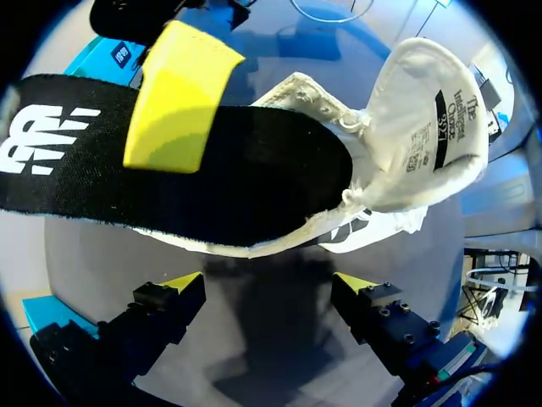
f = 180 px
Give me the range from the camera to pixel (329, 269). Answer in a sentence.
The z-distance from the camera to pixel (329, 269) is 0.174 metres.

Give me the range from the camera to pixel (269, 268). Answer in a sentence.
The z-distance from the camera to pixel (269, 268) is 0.174 metres.

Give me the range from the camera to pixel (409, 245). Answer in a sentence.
The z-distance from the camera to pixel (409, 245) is 0.178 metres.

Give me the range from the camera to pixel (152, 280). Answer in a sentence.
The z-distance from the camera to pixel (152, 280) is 0.168 metres.

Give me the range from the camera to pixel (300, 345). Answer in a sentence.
The z-distance from the camera to pixel (300, 345) is 0.159 metres.

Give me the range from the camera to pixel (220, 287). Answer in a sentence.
The z-distance from the camera to pixel (220, 287) is 0.169 metres.

